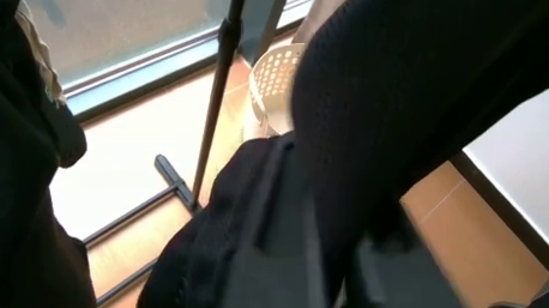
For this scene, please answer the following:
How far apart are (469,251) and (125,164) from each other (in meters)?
1.261

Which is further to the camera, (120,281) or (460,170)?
(460,170)

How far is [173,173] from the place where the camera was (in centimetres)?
127.0

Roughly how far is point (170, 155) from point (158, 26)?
448 mm

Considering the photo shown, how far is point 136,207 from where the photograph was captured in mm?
1201

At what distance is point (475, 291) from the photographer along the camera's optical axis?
4.413ft

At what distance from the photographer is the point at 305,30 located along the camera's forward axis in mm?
1458

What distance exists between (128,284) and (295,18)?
1.191 meters

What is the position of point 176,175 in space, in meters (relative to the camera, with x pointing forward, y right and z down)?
(1.272, -0.314, 0.069)

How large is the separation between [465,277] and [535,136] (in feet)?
1.803

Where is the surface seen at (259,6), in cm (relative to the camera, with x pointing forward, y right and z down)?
(137.9, -5.2, -52.3)

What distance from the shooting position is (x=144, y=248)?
1166 millimetres

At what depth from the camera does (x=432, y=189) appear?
150.0cm

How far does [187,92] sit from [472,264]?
123.2cm

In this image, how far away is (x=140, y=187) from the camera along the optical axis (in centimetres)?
125.5

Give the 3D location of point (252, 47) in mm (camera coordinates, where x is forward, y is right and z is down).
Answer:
(1535, -86, -421)

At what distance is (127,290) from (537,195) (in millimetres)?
1408

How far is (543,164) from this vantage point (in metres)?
1.288

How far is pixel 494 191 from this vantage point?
1482 mm
